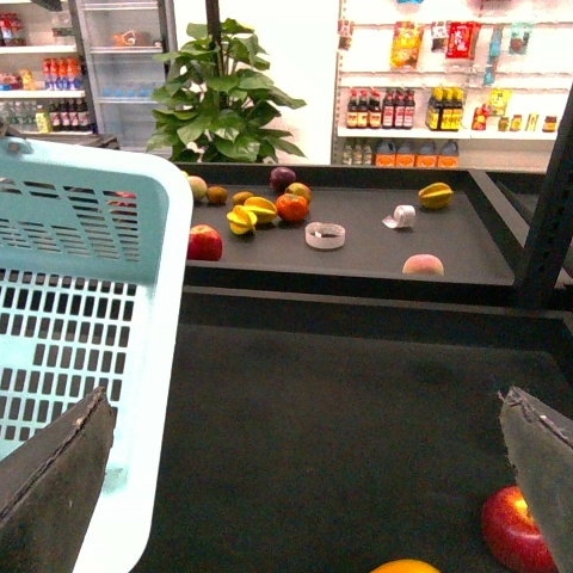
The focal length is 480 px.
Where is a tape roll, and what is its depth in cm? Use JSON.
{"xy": [321, 235], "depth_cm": 113.9}
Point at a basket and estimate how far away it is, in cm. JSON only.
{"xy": [30, 262], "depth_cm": 47.5}
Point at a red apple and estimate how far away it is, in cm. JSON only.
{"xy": [204, 241], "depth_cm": 103.3}
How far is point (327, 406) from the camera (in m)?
0.68
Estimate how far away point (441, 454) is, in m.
0.60
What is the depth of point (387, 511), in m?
0.54
